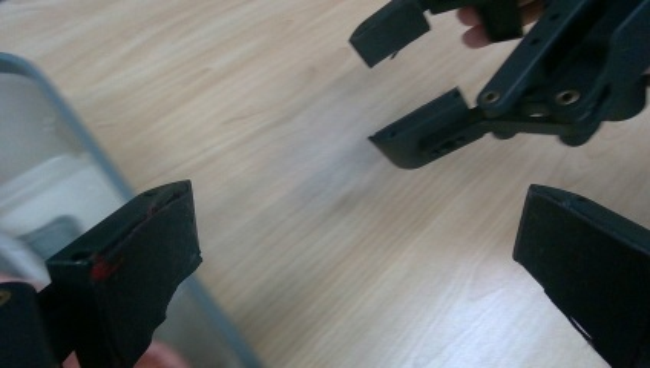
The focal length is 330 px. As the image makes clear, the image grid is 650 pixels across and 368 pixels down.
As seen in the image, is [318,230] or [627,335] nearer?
[627,335]

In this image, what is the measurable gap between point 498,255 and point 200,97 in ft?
0.880

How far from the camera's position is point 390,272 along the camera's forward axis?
9.06 inches

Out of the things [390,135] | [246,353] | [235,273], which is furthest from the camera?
[235,273]

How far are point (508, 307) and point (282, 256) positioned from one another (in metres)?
0.158

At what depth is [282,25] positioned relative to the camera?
328 mm

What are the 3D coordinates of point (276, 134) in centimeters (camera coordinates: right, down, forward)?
(-4.0, -4.1, 27.2)

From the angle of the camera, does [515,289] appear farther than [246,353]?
Yes

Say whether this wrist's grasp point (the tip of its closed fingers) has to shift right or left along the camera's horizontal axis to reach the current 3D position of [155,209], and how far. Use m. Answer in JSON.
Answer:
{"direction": "left", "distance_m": 0.047}

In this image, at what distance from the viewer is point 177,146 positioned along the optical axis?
26.1 cm

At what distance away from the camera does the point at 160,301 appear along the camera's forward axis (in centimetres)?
7.3

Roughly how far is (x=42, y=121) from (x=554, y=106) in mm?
282

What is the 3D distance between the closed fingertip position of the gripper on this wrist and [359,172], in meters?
0.151

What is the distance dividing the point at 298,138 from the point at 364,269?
0.379ft

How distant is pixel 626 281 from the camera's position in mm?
62

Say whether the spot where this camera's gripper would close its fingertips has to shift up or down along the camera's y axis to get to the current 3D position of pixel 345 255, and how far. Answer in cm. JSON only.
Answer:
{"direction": "down", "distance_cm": 4.2}

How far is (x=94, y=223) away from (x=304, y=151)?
0.157m

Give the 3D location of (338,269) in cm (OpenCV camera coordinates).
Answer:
(0.9, 5.8, 22.9)

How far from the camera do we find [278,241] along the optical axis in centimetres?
23.4

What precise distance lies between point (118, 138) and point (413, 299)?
252 mm

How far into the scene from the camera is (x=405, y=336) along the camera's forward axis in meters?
0.213

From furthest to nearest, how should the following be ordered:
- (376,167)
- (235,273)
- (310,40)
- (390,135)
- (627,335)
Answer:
1. (310,40)
2. (376,167)
3. (235,273)
4. (390,135)
5. (627,335)

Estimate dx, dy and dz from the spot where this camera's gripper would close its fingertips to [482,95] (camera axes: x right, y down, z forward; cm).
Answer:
(4.8, -4.0, 0.7)

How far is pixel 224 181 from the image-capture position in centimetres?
25.1

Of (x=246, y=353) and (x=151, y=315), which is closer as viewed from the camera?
(x=151, y=315)

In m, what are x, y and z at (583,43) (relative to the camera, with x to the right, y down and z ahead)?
(0.083, -0.045, 0.106)

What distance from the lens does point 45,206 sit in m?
0.230
